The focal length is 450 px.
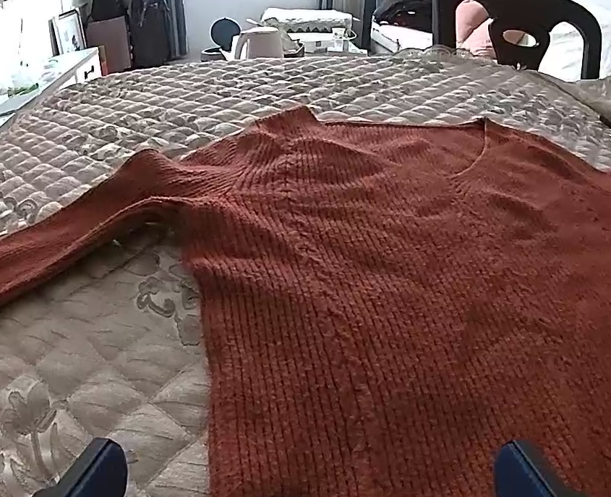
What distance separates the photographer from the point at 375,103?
0.471m

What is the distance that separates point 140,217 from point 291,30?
3398 millimetres

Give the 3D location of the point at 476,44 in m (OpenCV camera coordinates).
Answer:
(1.120, -1.401, 2.616)

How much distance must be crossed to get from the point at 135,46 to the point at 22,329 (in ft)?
13.141

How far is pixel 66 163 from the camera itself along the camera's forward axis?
1.193ft

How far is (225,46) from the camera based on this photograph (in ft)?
8.530

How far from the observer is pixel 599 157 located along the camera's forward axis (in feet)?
1.347

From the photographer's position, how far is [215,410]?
0.156 meters

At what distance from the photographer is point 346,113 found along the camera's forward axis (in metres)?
0.443

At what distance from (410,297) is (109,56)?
155.95 inches

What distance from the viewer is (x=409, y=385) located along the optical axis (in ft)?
0.553

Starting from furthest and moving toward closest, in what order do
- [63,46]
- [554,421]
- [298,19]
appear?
[298,19] > [63,46] > [554,421]

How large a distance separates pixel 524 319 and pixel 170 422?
17.1cm

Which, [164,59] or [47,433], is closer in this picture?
[47,433]

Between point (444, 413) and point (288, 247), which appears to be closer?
point (444, 413)

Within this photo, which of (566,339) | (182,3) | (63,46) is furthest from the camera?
(182,3)

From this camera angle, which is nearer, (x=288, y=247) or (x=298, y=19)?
(x=288, y=247)

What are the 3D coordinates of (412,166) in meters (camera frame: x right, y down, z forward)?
(0.082, -0.065, 0.337)

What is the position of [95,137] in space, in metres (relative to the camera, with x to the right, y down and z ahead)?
(-0.214, -0.120, 0.413)

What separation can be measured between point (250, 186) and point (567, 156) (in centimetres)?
30.4

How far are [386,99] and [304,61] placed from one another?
21.0 centimetres

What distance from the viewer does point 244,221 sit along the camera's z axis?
24.7 centimetres

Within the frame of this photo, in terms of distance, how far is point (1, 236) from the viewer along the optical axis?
27.1cm
